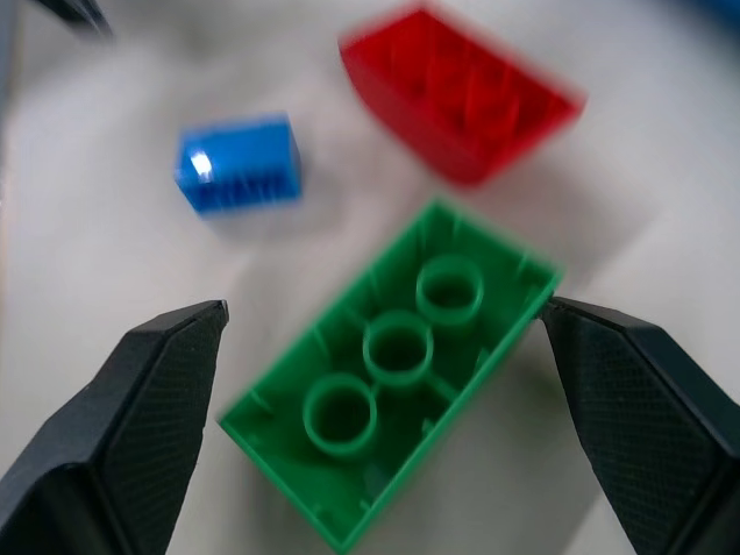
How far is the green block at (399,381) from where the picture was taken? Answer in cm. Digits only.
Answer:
8.6
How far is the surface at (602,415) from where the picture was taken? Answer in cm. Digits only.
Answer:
7.7
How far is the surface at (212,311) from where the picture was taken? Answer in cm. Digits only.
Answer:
9.1
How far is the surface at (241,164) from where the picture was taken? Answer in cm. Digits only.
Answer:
12.5
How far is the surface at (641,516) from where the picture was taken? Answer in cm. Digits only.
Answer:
6.8
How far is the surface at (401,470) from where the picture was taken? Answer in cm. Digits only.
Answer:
8.4
